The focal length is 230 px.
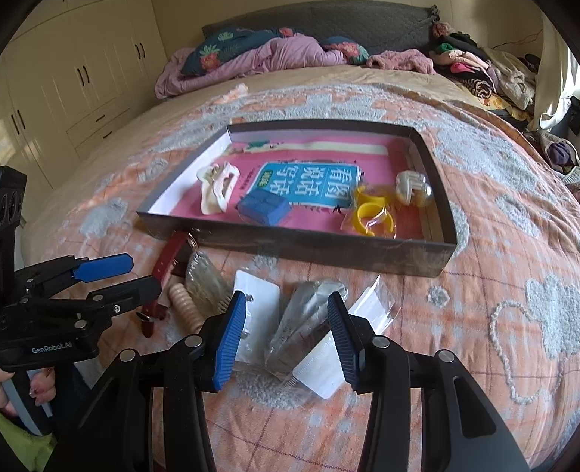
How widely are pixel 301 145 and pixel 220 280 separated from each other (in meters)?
0.244

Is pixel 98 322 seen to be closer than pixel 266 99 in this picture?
Yes

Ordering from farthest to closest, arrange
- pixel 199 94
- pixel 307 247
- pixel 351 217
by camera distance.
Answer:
pixel 199 94 → pixel 351 217 → pixel 307 247

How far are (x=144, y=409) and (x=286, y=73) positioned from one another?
1.394 meters

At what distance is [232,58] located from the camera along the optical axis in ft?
3.710

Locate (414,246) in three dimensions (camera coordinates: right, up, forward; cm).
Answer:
(8.5, -0.7, 14.0)

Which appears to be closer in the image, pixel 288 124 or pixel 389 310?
pixel 389 310

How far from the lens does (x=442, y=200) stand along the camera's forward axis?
6.64 inches

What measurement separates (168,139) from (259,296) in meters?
0.540

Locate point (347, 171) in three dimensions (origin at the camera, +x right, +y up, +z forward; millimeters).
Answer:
(68, 77, 262)

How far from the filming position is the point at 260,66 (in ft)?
3.876

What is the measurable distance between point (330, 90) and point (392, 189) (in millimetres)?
537

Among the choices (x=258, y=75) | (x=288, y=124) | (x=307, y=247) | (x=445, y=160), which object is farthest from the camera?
(x=258, y=75)

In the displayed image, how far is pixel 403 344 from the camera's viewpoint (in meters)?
0.132

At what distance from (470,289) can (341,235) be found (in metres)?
0.121

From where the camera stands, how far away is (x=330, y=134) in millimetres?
319

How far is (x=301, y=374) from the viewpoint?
111 mm

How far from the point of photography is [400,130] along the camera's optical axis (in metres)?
0.279

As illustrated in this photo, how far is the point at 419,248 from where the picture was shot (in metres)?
0.139

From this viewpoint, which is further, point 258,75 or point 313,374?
point 258,75

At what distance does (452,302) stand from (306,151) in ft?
0.866

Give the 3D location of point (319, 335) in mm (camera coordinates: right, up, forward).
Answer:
(18, -61, 130)

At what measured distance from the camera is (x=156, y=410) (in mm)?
118
